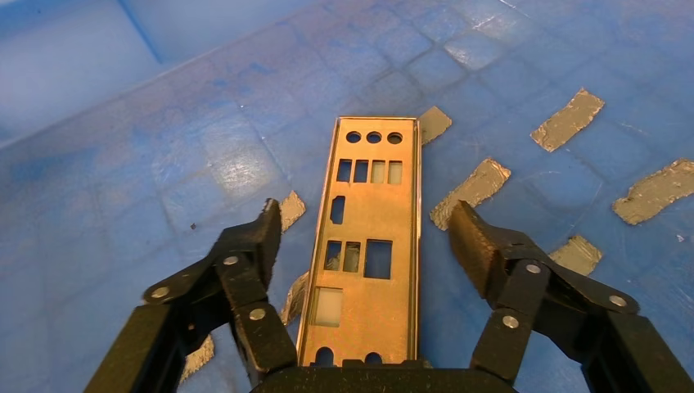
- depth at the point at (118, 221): 25.0 cm
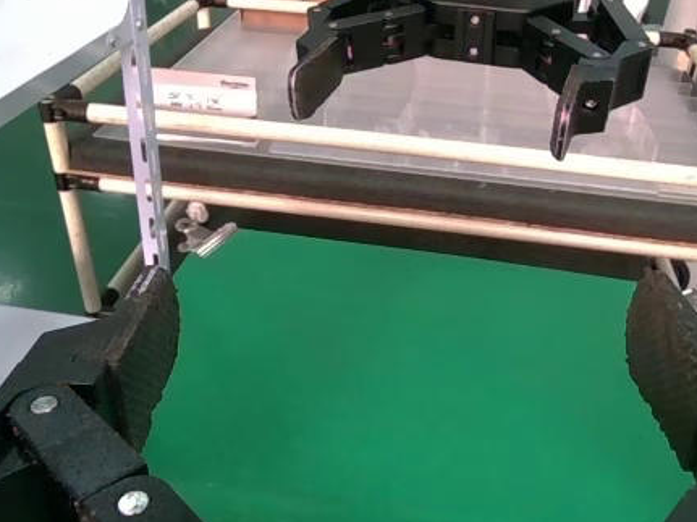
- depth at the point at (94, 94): 113.1 cm
